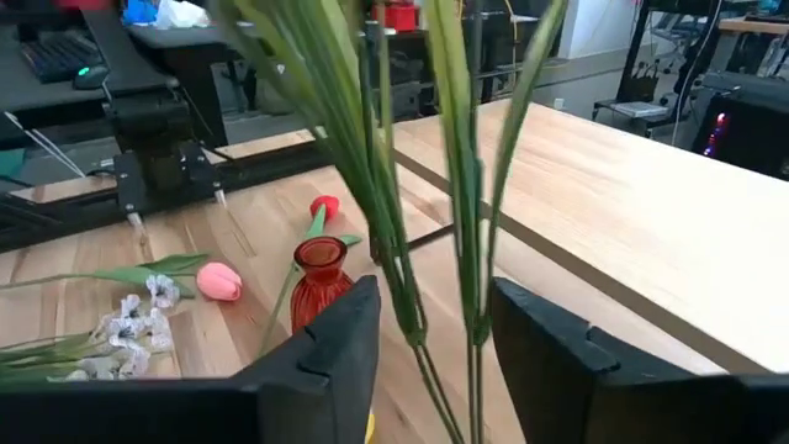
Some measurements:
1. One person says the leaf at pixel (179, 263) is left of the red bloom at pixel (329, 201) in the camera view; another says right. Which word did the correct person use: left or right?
left
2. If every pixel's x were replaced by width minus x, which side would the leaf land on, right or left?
right
